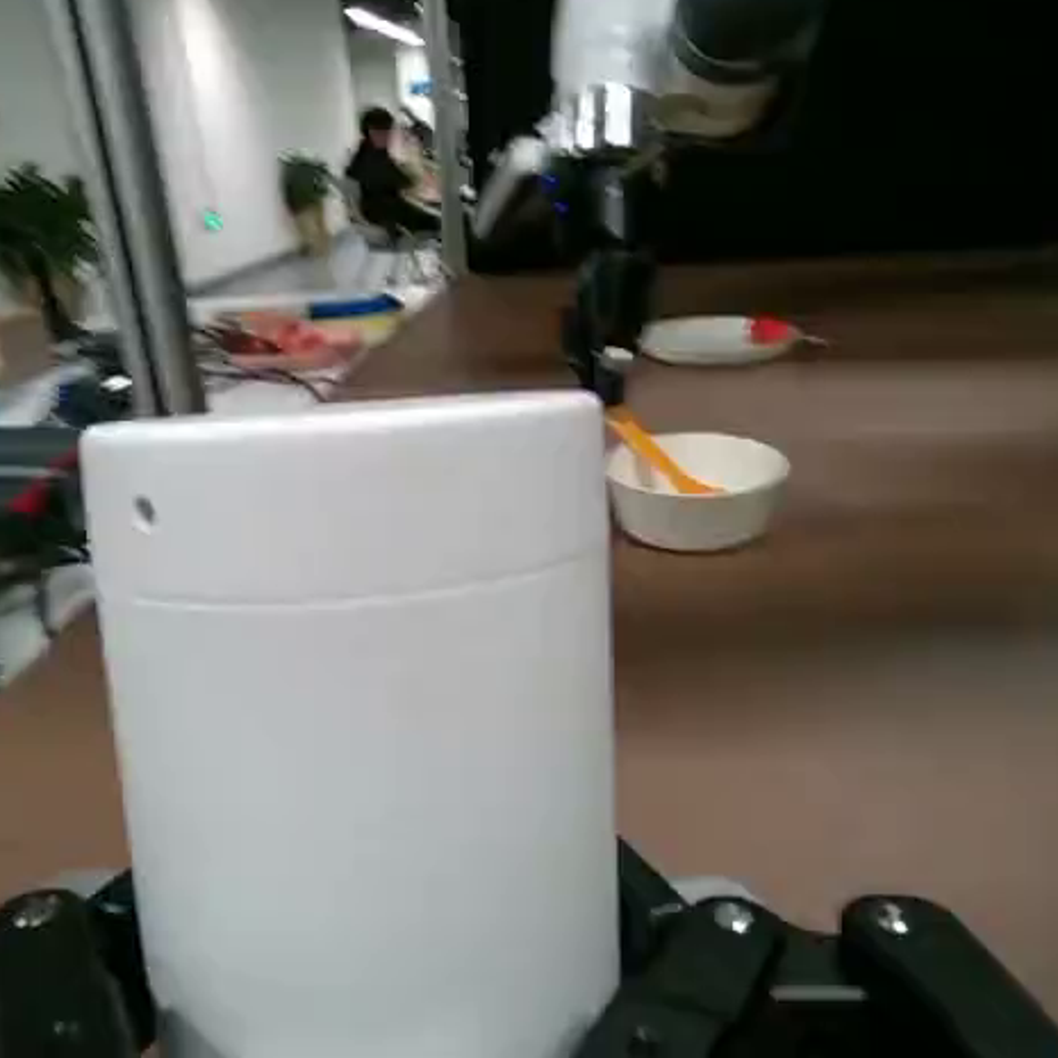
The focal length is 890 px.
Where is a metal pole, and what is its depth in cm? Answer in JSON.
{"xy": [124, 192], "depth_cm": 56.9}
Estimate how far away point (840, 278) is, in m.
1.398
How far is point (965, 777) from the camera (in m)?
0.363
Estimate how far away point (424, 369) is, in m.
1.093
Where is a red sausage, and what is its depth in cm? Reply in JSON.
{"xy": [770, 326], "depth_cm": 104.9}
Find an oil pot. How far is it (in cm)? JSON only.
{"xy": [358, 717], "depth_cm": 8.1}
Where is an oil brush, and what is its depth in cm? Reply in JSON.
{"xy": [656, 456], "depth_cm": 62.3}
